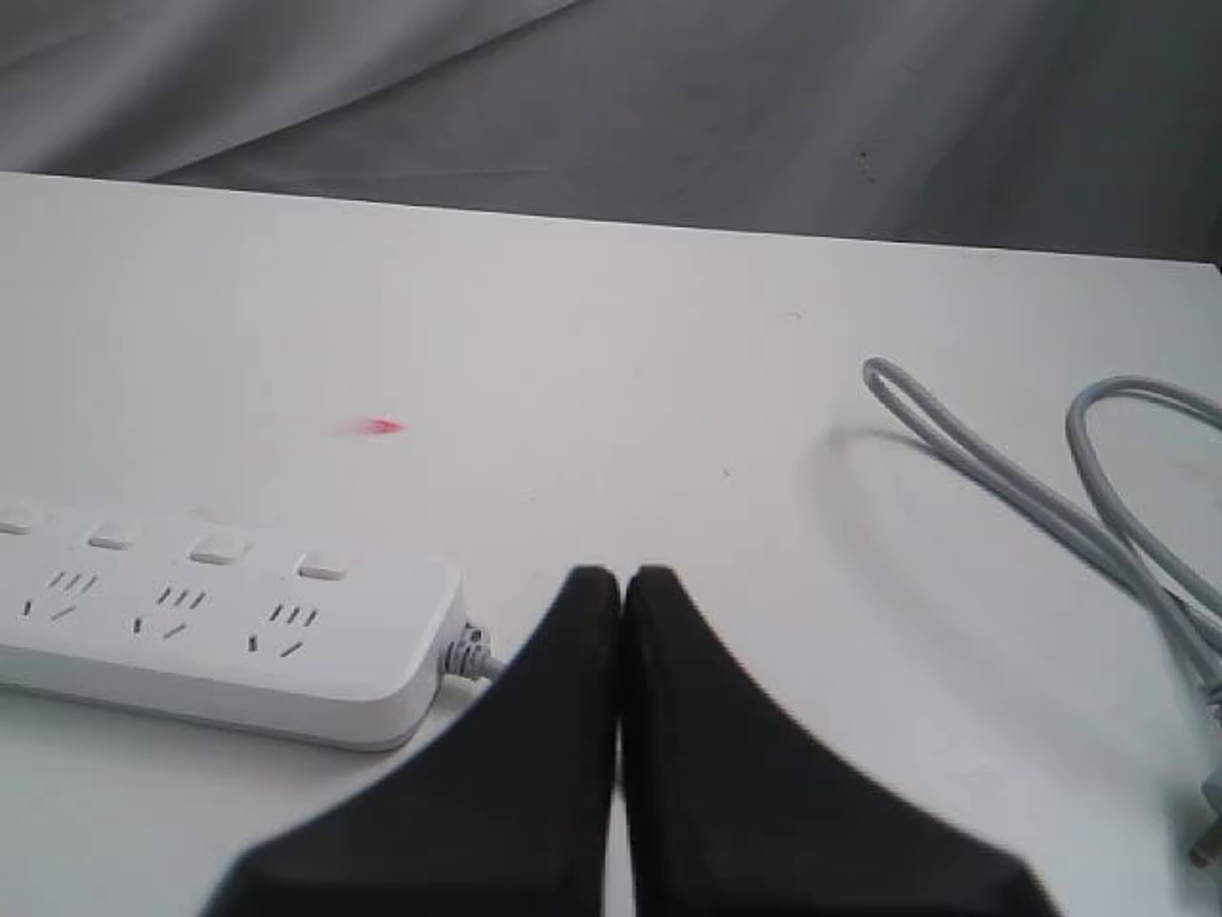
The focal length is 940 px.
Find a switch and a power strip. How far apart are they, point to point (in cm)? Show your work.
Switch: at (222, 549), depth ≈ 35.1 cm
Power strip: at (180, 616), depth ≈ 32.2 cm
Offset across the image ≈ 1.9 cm
Depth offset = 35.1 - 32.2 = 2.9 cm
Total distance = √(offset across the image² + depth offset²) = √(1.9² + 2.9²) = 3.5 cm
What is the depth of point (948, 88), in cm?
112.9
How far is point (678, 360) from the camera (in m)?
0.53
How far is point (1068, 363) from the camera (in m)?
0.54
